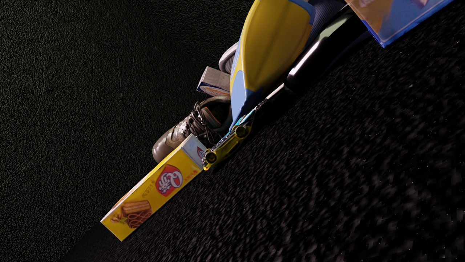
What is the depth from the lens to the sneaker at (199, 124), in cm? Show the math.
Opposite edges: (158, 162), (229, 95)
Real size parallel to the image plane ≈ 21.6 cm
Size in the image = sqrt((229 - 158)^2 + (162 - 95)^2) = 98 px
Focal length ≈ 330 px
Distance = focal length * real size / size in the image = 330 * 21.6 / 98 = 72.7 cm
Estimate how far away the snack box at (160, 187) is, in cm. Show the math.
Opposite edges: (110, 231), (204, 145)
Real size parallel to the image plane ≈ 25.9 cm
Size in the image = sqrt((204 - 110)^2 + (231 - 145)^2) = 127 px
Distance = focal length * real size / size in the image = 330 * 25.9 / 127 = 67.3 cm
